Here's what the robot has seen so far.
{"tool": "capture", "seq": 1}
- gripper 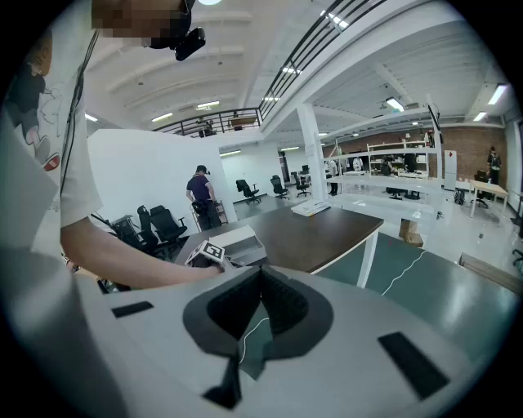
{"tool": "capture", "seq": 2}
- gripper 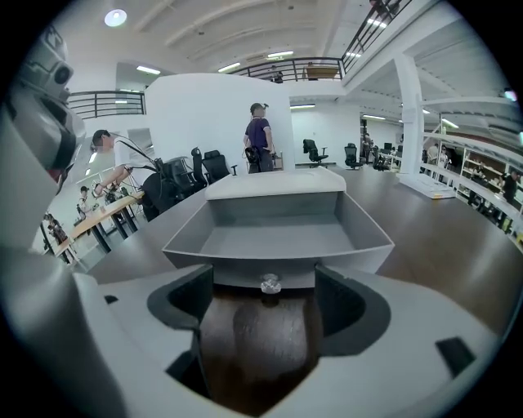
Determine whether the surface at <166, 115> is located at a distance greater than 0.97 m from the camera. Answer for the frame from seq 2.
Yes
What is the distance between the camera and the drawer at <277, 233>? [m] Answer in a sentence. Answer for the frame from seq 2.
The estimated depth of the drawer at <277, 233> from the camera is 0.20 m.
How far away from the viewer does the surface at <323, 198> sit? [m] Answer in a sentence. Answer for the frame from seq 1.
Measured from the camera, the surface at <323, 198> is 2.53 m away.
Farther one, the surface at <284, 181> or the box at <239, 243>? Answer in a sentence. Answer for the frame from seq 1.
In terms of distance to the camera, between the surface at <284, 181> and the box at <239, 243> the larger belongs to the surface at <284, 181>.
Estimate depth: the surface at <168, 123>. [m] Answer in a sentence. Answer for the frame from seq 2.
The z-distance from the camera to the surface at <168, 123> is 2.36 m.
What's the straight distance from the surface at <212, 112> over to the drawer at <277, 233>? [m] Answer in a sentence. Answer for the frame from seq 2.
A straight line from the surface at <212, 112> to the drawer at <277, 233> would be 3.05 m long.
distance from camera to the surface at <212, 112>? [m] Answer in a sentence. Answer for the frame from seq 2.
The camera sees the surface at <212, 112> at a depth of 2.18 m.
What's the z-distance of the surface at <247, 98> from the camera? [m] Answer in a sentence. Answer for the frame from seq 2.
The range from the camera to the surface at <247, 98> is 1.98 m.
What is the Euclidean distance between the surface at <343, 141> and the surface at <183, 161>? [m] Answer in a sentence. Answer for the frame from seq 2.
The Euclidean distance from the surface at <343, 141> to the surface at <183, 161> measures 5.21 m.
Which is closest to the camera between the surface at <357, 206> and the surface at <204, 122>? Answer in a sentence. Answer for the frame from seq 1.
In the comparison between the surface at <357, 206> and the surface at <204, 122>, the closer to the camera is the surface at <357, 206>.
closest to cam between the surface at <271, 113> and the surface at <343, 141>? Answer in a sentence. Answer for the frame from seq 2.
Between the surface at <271, 113> and the surface at <343, 141>, the one that comes first in depth is the surface at <271, 113>.
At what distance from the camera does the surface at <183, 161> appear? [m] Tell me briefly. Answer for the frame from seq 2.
The surface at <183, 161> sits 2.59 m from the camera.
